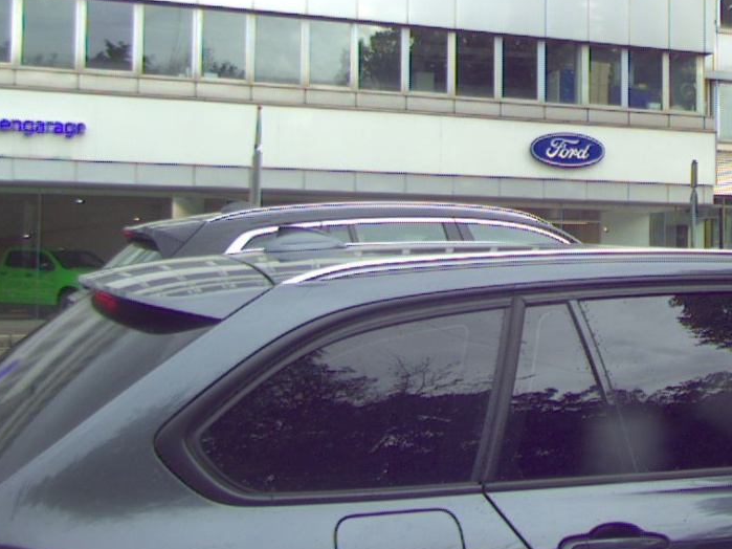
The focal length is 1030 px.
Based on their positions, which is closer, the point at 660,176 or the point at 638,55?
the point at 660,176

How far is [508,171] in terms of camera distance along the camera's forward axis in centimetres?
2633

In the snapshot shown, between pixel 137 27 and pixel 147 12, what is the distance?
677 millimetres

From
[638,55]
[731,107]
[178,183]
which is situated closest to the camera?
[178,183]

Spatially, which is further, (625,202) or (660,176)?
(625,202)

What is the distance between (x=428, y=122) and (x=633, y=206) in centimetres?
844

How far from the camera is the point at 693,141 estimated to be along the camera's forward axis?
2746 cm

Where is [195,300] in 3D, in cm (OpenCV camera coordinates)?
(-32, 5, 208)

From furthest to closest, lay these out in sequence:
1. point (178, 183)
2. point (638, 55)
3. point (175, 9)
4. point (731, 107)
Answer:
point (731, 107)
point (638, 55)
point (175, 9)
point (178, 183)

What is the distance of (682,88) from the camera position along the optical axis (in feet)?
91.1

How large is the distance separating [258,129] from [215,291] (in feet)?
76.3

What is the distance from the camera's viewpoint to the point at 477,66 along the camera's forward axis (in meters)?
33.1

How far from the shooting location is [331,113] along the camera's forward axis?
25291mm

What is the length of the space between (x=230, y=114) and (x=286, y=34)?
3598mm

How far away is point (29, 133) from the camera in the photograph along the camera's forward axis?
23916 mm

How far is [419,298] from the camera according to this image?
212 cm

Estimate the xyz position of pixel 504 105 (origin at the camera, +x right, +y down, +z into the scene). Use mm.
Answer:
(3604, -4184, 26262)

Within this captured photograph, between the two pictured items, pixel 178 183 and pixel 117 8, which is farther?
pixel 117 8

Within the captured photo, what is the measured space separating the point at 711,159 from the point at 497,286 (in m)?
31.2

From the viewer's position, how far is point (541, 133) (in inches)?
1037

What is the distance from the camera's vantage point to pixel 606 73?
27309 millimetres

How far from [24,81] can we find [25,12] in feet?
9.73

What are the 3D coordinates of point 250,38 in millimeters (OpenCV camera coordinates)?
(-2959, -6056, 28059)
